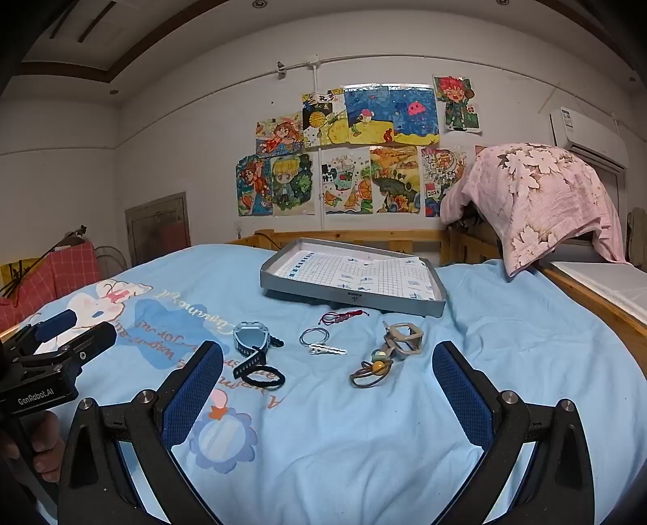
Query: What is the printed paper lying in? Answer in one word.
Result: Tray
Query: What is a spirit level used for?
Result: It is used to check whether a surface is perfectly horizontal or vertical.
Query: Estimate the distance that separates the point seen at (327,350) and the light blue cartoon bedsheet seen at (504,323). Round it.
Result: approximately 0.26 m
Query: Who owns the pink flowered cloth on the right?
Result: Can't tell from the photo.
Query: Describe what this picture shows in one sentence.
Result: Black grippers with blue pads reach over a bed with a light blue cartoon sheet, where a grey tray and some small accessories lie in front of a wall of colorful drawings.
